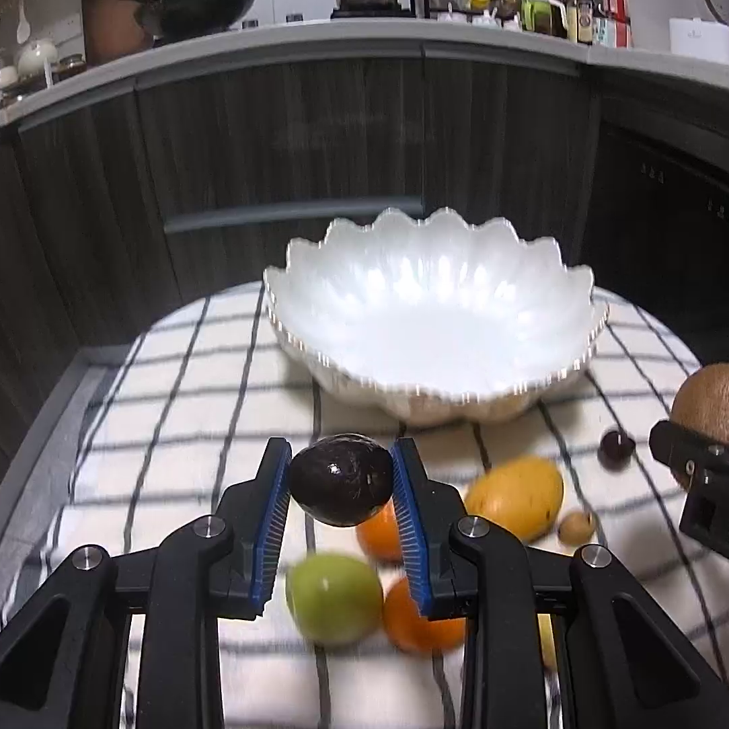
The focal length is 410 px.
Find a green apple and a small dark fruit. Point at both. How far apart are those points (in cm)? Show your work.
Green apple: at (331, 590), depth ≈ 16.1 cm
Small dark fruit: at (343, 477), depth ≈ 10.0 cm
Difference in the image plane ≈ 7.6 cm
Depth difference = 16.1 - 10.0 = 6.1 cm
Distance = sqrt(difference in the image plane^2 + depth difference^2) = sqrt(7.6^2 + 6.1^2) = 9.7 cm
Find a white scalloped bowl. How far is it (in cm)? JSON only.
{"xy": [436, 320], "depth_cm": 38.8}
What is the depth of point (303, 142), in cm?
77.3
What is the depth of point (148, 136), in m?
0.738
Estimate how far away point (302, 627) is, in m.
0.157
